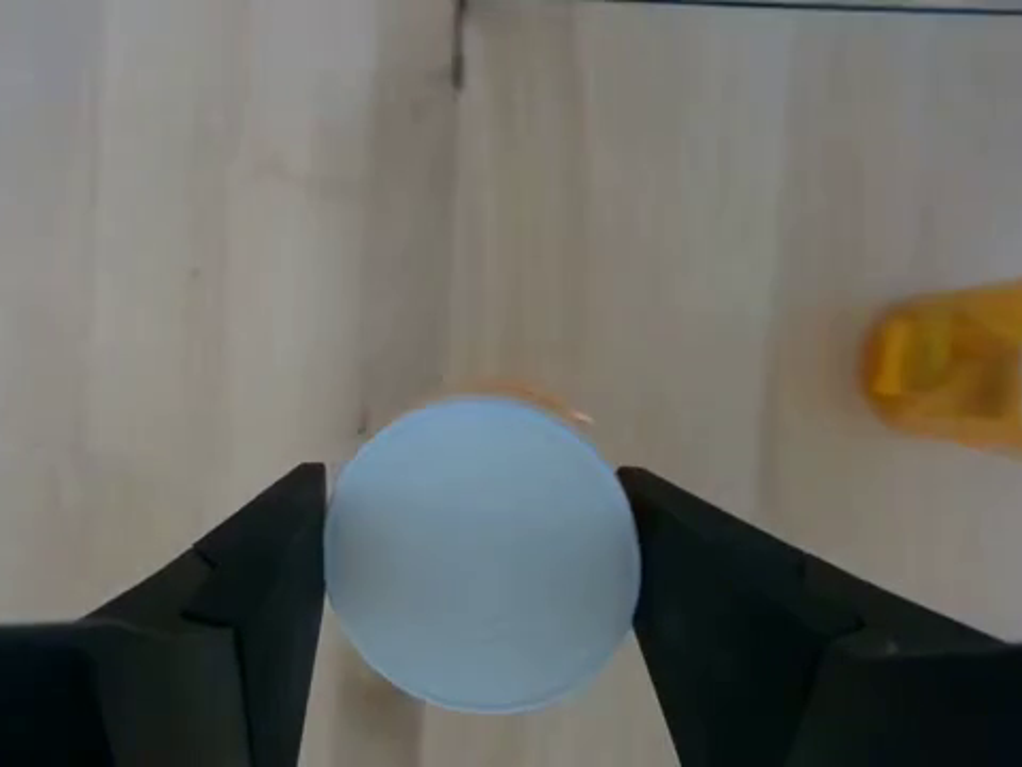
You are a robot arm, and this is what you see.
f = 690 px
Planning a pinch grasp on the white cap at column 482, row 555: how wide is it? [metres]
Probably around 0.042 metres.
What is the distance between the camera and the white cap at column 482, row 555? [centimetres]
It's about 9.4 centimetres away.
